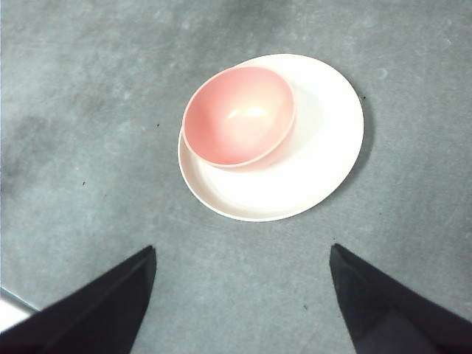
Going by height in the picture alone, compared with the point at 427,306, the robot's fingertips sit higher.
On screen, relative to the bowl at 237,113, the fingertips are lower.
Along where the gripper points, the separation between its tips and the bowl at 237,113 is 12 inches.
